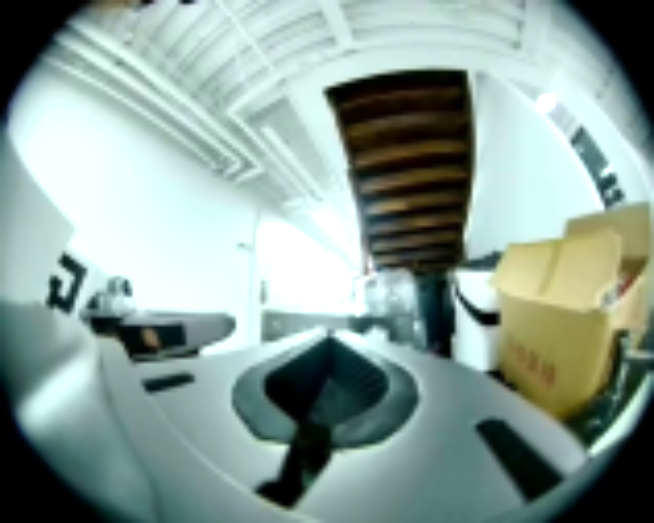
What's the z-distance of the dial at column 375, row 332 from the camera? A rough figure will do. Roughly 0.4 m
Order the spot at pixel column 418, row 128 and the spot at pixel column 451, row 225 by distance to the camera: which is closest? The spot at pixel column 418, row 128
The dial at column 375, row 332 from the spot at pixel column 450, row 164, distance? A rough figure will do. Roughly 1.8 m
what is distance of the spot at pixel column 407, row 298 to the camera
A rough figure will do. Roughly 1.1 m
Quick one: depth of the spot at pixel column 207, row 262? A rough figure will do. Roughly 1.3 m
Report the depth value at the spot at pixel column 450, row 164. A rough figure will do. Roughly 1.2 m
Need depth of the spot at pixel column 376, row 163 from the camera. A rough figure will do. Roughly 1.3 m
